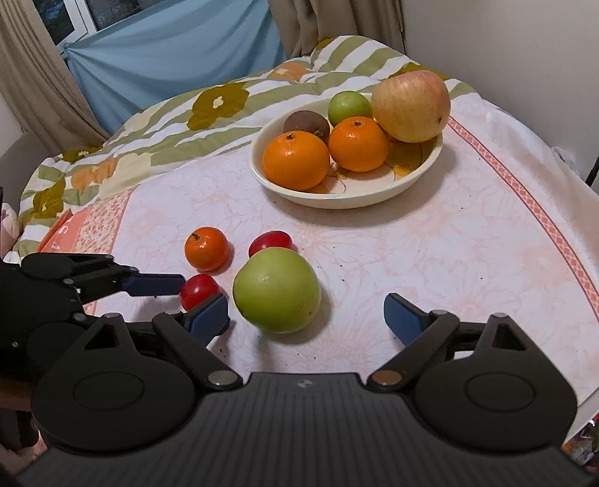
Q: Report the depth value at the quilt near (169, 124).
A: 929mm
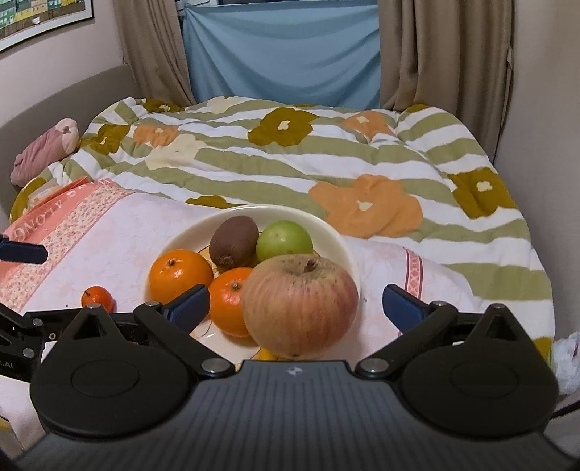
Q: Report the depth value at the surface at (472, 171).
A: 682mm
